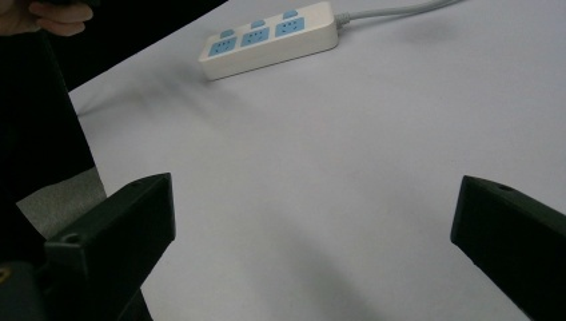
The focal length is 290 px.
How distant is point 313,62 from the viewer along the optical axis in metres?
0.319

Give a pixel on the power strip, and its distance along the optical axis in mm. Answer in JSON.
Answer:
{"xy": [270, 36], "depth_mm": 326}

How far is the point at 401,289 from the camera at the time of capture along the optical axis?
0.490 ft

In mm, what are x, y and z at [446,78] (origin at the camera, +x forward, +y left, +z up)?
(239, -136, 68)

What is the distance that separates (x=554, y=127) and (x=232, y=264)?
0.221m

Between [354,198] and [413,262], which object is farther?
[354,198]

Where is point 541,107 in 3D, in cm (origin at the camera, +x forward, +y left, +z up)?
(19.3, -17.3, 3.5)

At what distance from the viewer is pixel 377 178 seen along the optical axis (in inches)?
7.75

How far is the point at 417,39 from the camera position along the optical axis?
0.942 ft

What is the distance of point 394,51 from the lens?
0.286 m

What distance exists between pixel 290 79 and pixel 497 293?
0.248 meters

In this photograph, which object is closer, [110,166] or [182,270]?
[182,270]

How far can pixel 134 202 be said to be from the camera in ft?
0.247

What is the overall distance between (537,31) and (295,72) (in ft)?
0.696

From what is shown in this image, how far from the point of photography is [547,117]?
0.186m

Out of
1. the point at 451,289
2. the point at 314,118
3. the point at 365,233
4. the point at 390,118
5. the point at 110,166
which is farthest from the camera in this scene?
the point at 110,166

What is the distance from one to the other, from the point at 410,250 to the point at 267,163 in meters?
0.124

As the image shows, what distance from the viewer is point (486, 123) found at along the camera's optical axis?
198 millimetres
